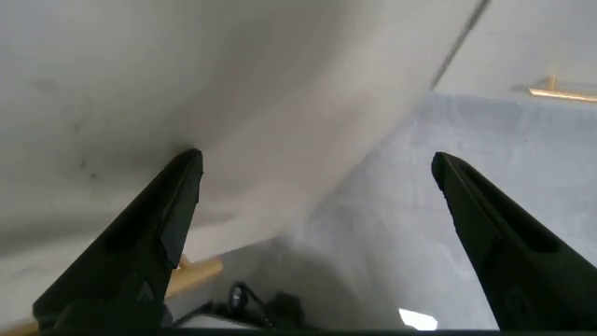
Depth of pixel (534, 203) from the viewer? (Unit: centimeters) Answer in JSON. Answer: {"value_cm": 65.1}
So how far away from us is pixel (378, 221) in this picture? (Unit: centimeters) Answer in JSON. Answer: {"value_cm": 71.2}
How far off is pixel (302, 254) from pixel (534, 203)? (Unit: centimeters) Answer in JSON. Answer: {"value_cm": 52.1}
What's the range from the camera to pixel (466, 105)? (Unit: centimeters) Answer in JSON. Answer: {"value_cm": 71.6}
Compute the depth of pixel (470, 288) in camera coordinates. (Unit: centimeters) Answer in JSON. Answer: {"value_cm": 66.2}
